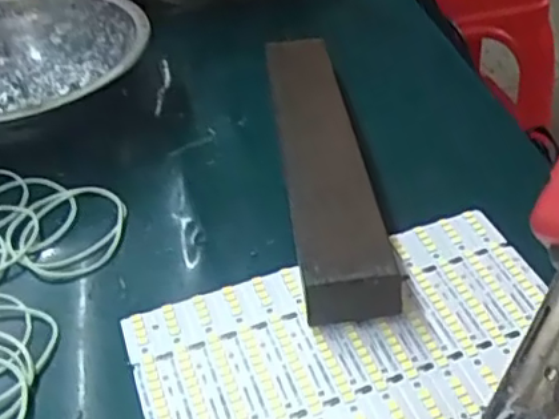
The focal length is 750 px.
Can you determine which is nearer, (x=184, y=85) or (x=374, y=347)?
(x=374, y=347)

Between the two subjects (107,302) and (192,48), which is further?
(192,48)

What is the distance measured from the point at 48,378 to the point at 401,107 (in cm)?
21.1

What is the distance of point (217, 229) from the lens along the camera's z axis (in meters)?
0.314

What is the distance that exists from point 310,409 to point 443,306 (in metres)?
0.061

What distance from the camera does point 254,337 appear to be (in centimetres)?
25.5

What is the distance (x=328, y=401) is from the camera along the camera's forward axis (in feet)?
0.770

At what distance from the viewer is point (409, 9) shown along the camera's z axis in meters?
0.479

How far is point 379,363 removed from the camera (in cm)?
24.4

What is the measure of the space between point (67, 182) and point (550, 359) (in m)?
0.250

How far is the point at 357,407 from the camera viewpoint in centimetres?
23.2

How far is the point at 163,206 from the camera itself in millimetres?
330

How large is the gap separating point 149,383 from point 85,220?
10.6 cm

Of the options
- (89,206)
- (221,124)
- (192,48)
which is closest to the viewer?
(89,206)

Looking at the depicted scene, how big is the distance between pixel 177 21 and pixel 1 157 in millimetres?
151

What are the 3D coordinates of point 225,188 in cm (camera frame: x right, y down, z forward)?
(-2.4, -1.0, 33.6)

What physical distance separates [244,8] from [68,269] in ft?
0.729

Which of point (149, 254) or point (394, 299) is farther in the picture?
point (149, 254)

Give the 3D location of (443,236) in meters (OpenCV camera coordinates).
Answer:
(0.063, 0.010, 0.285)

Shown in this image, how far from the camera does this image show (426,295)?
0.865ft

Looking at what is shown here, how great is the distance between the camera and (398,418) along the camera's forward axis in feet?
0.746

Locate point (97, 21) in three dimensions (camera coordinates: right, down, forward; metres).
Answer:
(-0.098, -0.102, 0.409)

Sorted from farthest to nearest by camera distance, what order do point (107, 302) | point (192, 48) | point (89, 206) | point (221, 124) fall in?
point (192, 48) > point (221, 124) > point (89, 206) > point (107, 302)
